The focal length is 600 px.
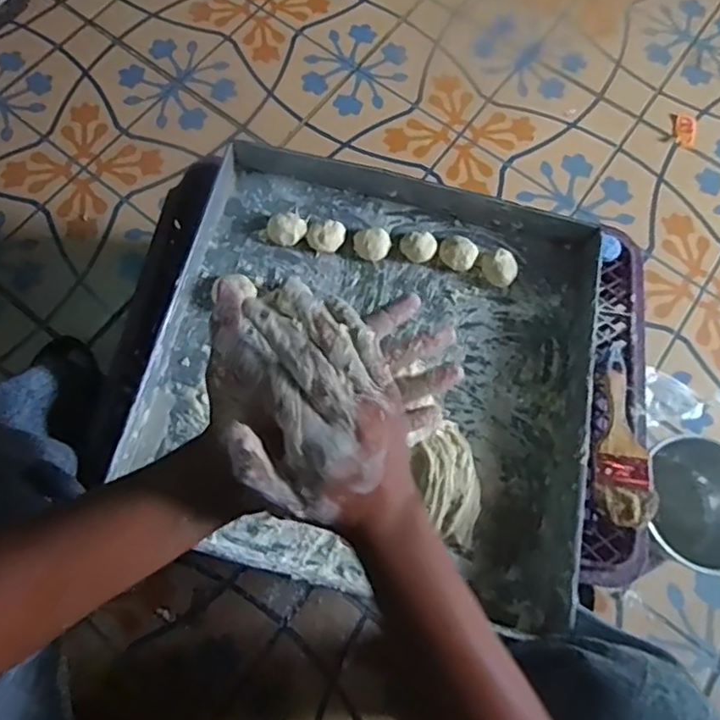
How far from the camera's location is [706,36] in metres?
1.247

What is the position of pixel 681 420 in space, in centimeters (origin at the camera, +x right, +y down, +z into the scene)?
(49.2, 8.2, 100.3)

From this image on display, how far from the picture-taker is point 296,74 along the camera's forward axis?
1119mm

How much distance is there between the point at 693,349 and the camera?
1064 millimetres

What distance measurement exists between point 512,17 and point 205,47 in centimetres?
64.1

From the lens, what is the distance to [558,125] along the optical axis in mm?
1146

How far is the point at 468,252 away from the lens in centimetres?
72.7

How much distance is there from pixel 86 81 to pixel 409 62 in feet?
2.116

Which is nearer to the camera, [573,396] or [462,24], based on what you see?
[573,396]

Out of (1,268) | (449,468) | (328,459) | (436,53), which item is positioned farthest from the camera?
(436,53)

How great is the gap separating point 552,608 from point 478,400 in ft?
0.690

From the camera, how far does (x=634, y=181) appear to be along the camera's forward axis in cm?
113.9

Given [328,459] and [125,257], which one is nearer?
[328,459]

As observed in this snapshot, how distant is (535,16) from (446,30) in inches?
7.22

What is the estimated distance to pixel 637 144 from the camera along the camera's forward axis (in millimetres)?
1160

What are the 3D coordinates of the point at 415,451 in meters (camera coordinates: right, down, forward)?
(0.055, 0.089, 0.656)

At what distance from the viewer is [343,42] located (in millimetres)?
1154

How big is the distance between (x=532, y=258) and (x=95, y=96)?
87.8 centimetres

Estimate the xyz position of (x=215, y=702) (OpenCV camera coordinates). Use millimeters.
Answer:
(-196, 444, 865)

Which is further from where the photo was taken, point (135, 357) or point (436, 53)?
point (436, 53)

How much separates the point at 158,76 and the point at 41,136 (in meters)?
0.251

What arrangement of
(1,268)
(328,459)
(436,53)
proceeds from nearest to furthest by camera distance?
1. (328,459)
2. (1,268)
3. (436,53)

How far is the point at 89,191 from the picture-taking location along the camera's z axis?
1029mm
